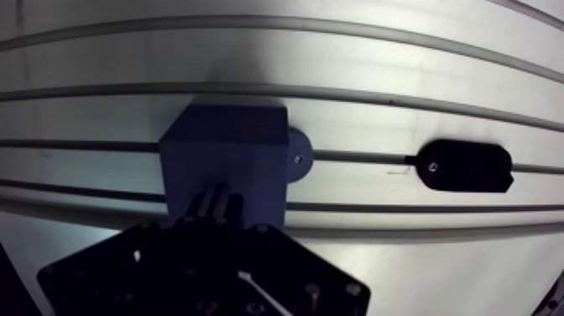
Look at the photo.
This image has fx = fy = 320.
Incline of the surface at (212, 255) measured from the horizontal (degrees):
83
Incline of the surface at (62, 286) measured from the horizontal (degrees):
62
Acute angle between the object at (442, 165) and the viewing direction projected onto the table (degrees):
87
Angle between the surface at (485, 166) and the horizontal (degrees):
33
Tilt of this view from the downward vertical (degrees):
26
